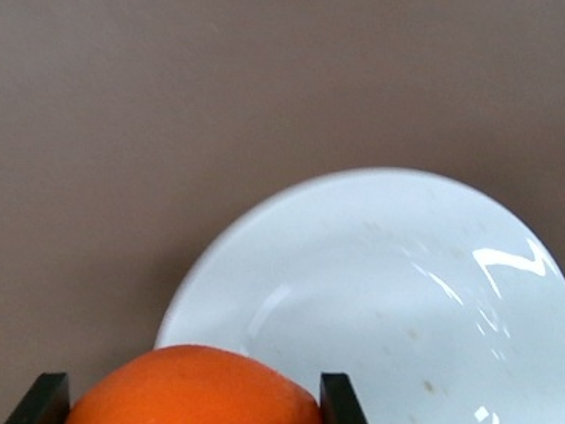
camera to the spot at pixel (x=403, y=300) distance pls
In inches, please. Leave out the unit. 13.1
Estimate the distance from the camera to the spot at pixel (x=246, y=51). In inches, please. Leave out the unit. 11.9
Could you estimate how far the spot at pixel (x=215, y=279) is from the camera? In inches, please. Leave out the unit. 11.3
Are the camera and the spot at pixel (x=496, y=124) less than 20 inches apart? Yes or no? Yes.
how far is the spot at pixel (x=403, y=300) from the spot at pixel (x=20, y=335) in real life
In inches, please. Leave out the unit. 7.9
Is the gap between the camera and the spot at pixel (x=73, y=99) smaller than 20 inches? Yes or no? Yes.
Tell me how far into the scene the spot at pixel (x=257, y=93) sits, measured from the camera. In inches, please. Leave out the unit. 12.0
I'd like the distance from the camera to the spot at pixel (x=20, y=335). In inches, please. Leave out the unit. 11.6
